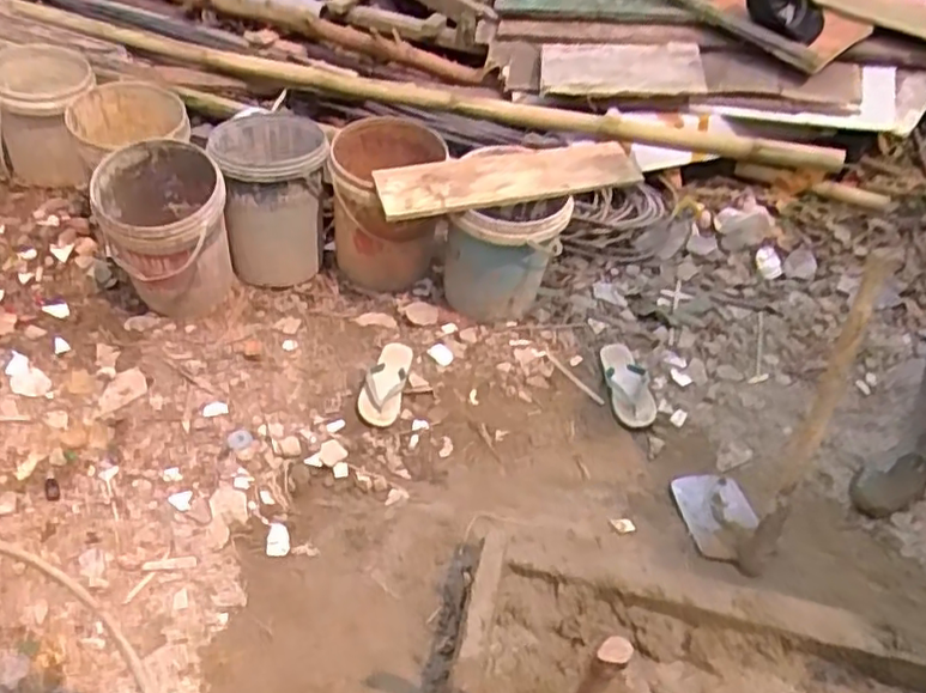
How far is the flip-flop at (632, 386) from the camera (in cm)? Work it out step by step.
Edges: (616, 343), (640, 430)
Actual span ~ 22.4 cm
Span in pixels = sqrt((640 - 616)**2 + (430 - 343)**2) = 90 px
Focal length ~ 760 px
Distance = focal length * actual span / span in pixels = 760 * 22.4 / 90 = 189.2 cm
